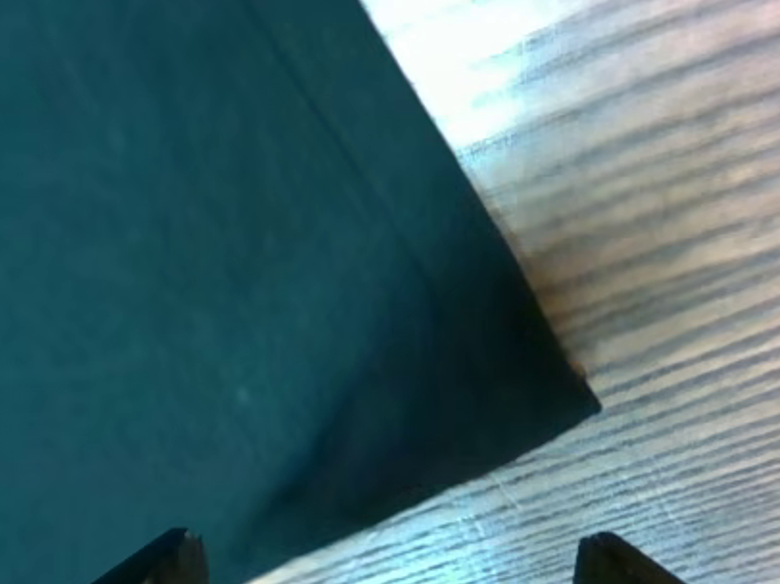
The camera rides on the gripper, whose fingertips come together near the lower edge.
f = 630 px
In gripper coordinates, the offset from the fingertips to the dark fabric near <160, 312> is 5 centimetres left, 2 centimetres up and 6 centimetres forward.
